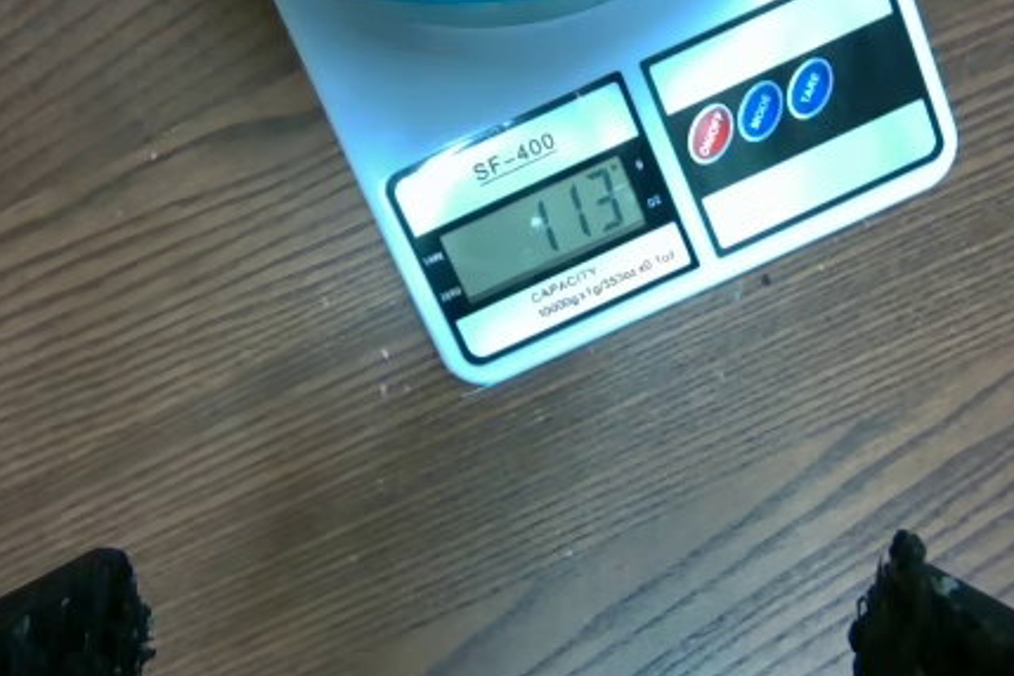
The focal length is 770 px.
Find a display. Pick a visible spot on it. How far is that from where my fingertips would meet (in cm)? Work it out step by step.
Where the fingertips would meet: at (510, 595), depth: about 9.5 cm
Display: at (580, 211), depth: about 20.5 cm
Forward = object depth - fingertip depth = 20.5 - 9.5 = 11.0 cm
Right of the fingertips: about 1.7 cm
Down from the fingertips: about -6.4 cm
Distance = sqrt(forward^2 + right^2 + down^2) = sqrt(11.0^2 + 1.7^2 + (-6.4)^2) = 12.8 cm
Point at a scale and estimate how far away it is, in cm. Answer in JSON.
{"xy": [601, 154], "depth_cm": 20.3}
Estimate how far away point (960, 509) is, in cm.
22.7
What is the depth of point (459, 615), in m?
0.229
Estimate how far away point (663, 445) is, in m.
0.226
